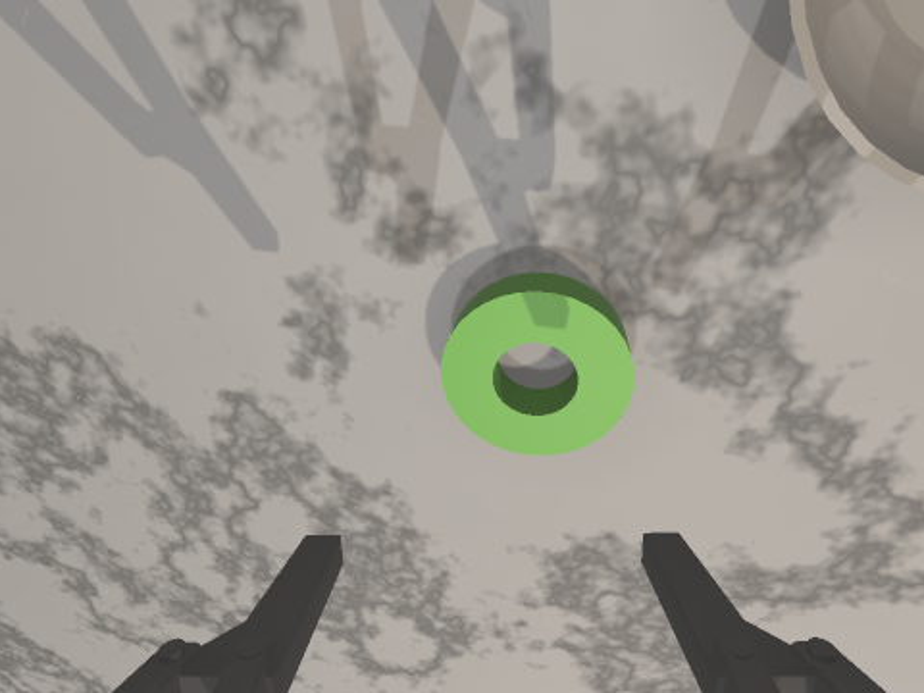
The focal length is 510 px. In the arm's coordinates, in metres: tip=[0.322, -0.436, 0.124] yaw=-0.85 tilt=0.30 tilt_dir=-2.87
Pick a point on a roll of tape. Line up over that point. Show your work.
Roll of tape: pixel (551, 322)
Spot straight below the gripper: (517, 376)
Gap right in the image ≈ 0.013 m
Gap up in the image ≈ 0.034 m
Image right, in the arm's axes = (cos(yaw), sin(yaw)) = (cos(-0.85), sin(-0.85)) = (0.660, -0.751)
Image up, in the arm's axes = (-sin(yaw), cos(yaw)) = (0.751, 0.660)
Move = gap right × image right + gap up × image up = 0.013 × (0.660, -0.751) + 0.034 × (0.751, 0.660) = (0.034, 0.013) m
New position = tip + move = (0.322, -0.436) + (0.034, 0.013) = (0.356, -0.423) m
Length of the move = √(0.034² + 0.013²) = 0.036 m
Lined up before the move (within 0.02 m)? 0.036 ≥ 0.02, so no
